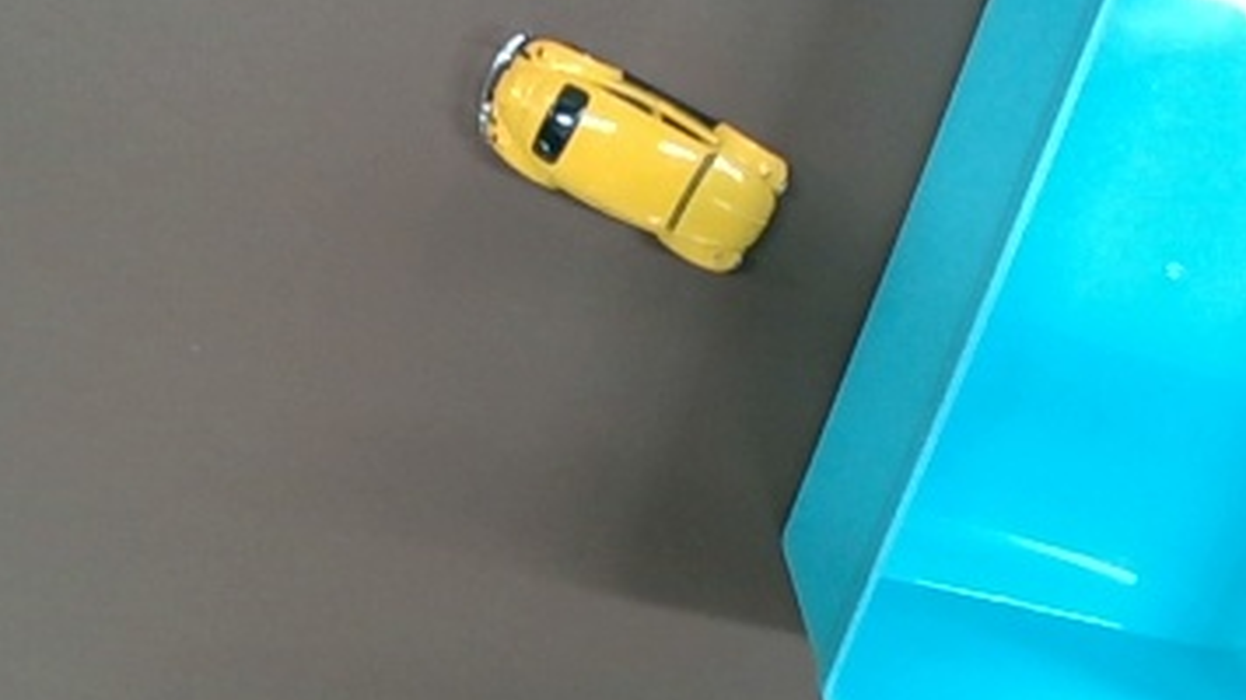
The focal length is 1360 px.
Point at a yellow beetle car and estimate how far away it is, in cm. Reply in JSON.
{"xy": [568, 120], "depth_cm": 44.6}
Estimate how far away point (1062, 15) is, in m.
0.405
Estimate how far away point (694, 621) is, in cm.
54.7
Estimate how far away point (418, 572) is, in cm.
52.6
